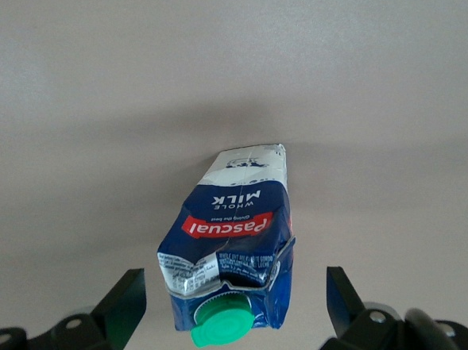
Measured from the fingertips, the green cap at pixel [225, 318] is three centimetres away.
